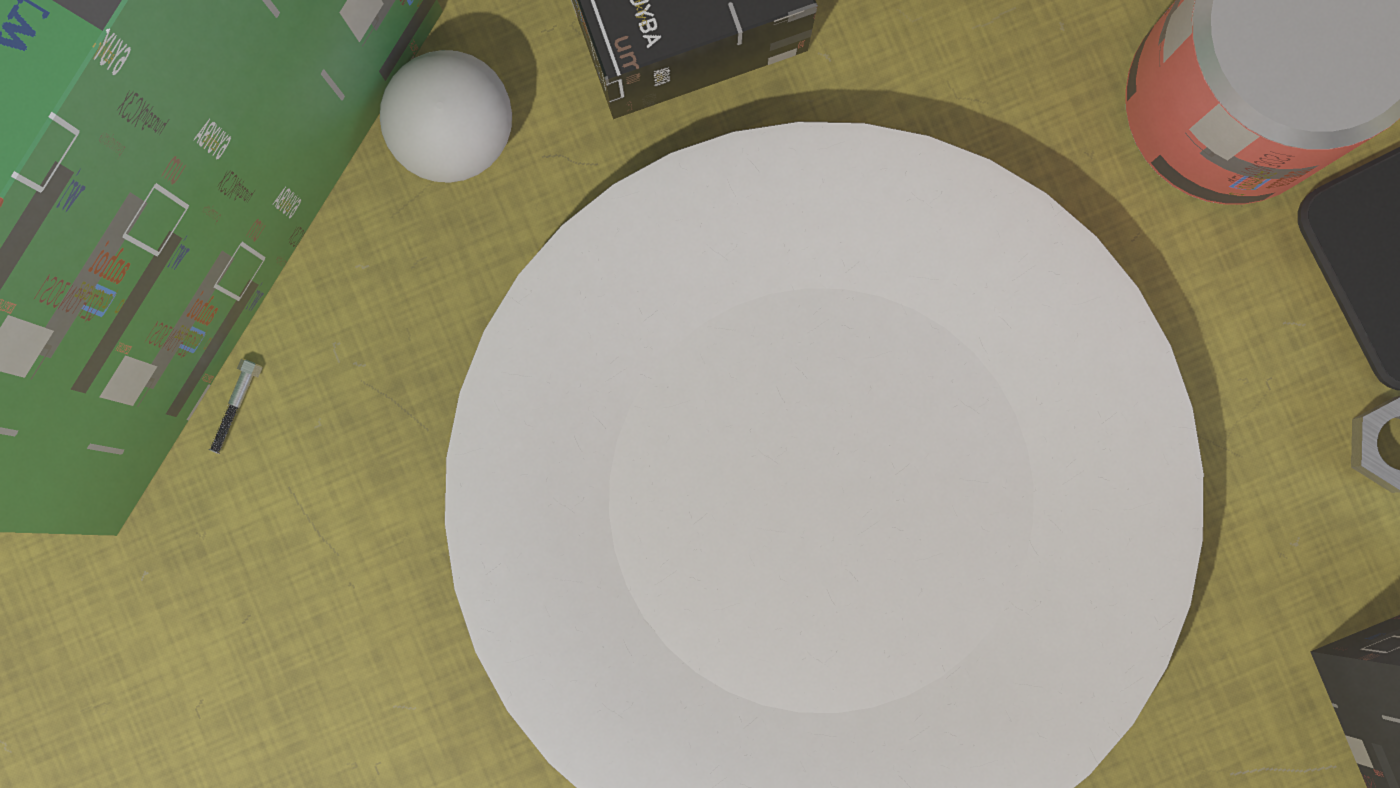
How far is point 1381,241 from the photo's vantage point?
2.693 ft

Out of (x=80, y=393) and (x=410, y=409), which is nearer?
(x=80, y=393)

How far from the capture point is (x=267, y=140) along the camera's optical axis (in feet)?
2.343

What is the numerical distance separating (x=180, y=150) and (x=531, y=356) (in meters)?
0.191

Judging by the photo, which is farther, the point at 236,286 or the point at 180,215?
the point at 236,286

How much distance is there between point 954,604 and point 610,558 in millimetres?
106

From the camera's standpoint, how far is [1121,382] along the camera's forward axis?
0.809m

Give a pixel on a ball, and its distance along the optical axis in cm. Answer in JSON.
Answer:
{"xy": [445, 116], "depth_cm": 79.1}

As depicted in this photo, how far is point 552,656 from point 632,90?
0.561 feet

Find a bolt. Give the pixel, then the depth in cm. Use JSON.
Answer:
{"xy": [235, 400], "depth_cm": 82.1}

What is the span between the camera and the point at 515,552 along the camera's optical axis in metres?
0.807

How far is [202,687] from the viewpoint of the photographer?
0.821 metres

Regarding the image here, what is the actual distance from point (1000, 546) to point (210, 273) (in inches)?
9.99

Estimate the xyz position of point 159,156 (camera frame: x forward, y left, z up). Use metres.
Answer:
(0.625, 0.126, 0.055)

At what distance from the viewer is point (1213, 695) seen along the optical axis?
0.821 metres

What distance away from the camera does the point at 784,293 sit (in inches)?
32.44

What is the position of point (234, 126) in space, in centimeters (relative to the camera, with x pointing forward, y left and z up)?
(67.3, 11.7, 6.7)

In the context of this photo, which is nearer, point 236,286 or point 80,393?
point 80,393

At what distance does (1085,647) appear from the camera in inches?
31.79
